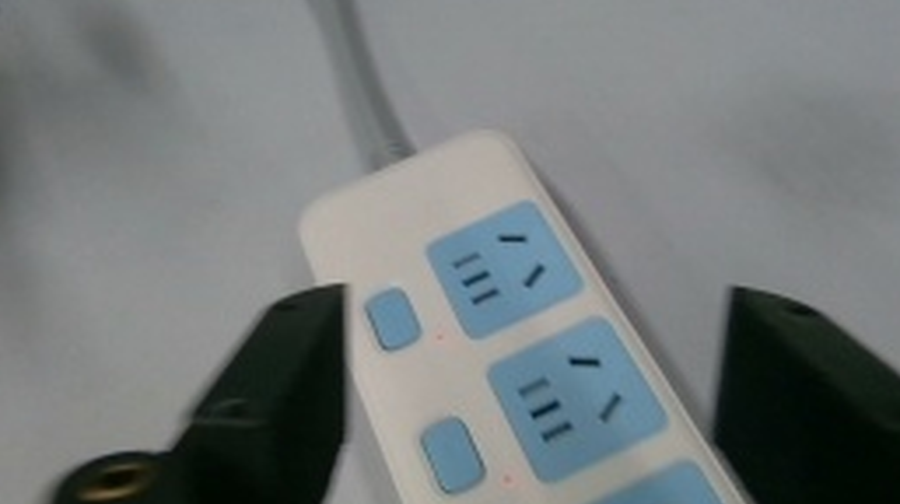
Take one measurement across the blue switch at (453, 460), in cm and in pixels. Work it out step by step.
Real span ≈ 1.8 cm
Opposite edges: (438, 420), (465, 489)
Span in the image = sqrt((465 - 438)^2 + (489 - 420)^2) = 74 px
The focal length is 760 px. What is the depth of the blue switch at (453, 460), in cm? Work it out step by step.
Distance from the camera = focal length * real span / span in the image = 760 * 1.8 / 74 = 18.5 cm
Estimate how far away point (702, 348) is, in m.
0.218
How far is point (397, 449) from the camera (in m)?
0.187
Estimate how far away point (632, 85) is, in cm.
27.1
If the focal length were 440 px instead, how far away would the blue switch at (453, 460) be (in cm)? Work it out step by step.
Distance from the camera = focal length * real span / span in the image = 440 * 1.8 / 74 = 10.7 cm
